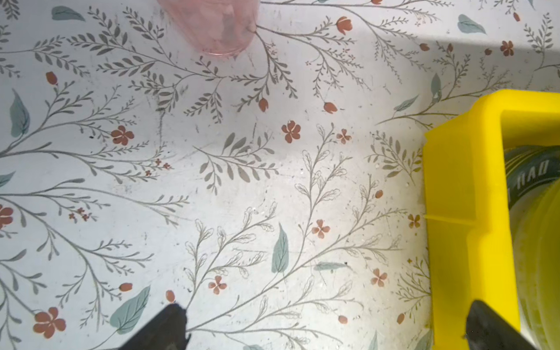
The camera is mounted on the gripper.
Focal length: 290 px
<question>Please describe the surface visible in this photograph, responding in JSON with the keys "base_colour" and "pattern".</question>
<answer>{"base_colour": "white", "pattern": "floral, with leafy branches and small flowers"}</answer>
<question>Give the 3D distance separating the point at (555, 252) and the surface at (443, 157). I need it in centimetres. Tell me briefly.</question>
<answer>Somewhere around 8 centimetres.</answer>
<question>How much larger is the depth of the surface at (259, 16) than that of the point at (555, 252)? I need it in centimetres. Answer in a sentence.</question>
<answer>My estimate is 10 centimetres.</answer>
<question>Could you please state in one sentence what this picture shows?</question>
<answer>The picture shows a surface patterned with flowers and leafy branches, with part of a bright yellow container holding round items at the right, a translucent pink object at the top, and dark, blurred gripper tips at the lower edge.</answer>
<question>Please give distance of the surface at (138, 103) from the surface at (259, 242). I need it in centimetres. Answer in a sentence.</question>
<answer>The distance is about 14 centimetres.</answer>
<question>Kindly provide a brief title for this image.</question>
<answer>Yellow Container on a Floral Surface</answer>
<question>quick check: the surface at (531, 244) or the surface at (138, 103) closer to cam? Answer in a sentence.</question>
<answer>That's the surface at (531, 244).</answer>
